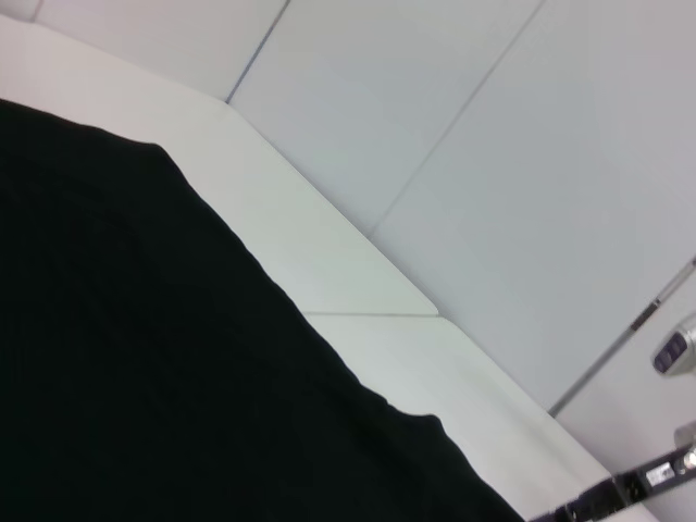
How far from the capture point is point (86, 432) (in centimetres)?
36.5

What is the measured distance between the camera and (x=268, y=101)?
118.9 cm

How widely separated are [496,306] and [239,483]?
64.2 cm

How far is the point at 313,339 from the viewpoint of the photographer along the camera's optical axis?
63.1 centimetres

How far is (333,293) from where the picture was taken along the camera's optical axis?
2.558 feet

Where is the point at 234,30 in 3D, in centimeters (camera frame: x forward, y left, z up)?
(112.9, 18.0, 39.7)

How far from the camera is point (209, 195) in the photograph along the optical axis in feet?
2.56

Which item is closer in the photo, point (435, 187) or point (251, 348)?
point (251, 348)

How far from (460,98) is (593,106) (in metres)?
0.19

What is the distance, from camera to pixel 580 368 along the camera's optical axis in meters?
0.91

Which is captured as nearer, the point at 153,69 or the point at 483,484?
the point at 483,484

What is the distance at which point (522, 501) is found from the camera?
2.086ft

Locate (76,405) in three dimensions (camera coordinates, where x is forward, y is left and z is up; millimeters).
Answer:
(377, 149, -79)

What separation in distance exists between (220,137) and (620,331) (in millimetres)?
634

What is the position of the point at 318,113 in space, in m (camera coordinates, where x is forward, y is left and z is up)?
(1.139, 0.039, 0.261)

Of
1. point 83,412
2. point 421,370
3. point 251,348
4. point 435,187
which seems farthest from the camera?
point 435,187

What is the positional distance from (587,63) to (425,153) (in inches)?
10.23

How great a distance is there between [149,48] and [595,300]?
30.04 inches

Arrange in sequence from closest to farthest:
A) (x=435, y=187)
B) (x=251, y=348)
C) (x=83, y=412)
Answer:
(x=83, y=412), (x=251, y=348), (x=435, y=187)

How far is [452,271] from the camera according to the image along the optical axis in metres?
1.01

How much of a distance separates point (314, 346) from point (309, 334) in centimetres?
1.9

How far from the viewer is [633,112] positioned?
34.83 inches

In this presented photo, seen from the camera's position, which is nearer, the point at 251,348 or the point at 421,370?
the point at 251,348
